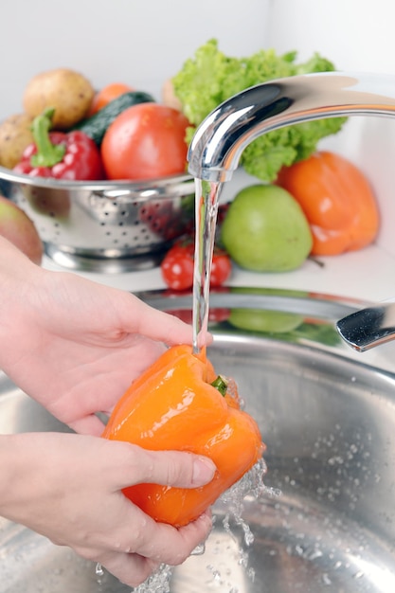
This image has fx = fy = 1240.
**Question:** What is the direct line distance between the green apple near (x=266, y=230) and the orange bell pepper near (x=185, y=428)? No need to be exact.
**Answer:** Roughly 11 inches

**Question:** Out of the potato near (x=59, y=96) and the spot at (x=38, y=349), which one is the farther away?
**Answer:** The potato near (x=59, y=96)

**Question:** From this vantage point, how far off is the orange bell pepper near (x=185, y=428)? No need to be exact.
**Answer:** Roughly 29 inches

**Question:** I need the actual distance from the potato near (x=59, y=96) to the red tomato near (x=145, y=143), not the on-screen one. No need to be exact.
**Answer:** Roughly 6 inches

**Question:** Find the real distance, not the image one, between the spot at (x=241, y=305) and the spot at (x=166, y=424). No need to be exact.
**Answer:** Roughly 9 inches

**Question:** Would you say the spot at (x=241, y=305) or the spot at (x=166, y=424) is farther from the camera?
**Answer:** The spot at (x=241, y=305)

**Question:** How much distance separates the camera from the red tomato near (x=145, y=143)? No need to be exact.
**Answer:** Roughly 39 inches

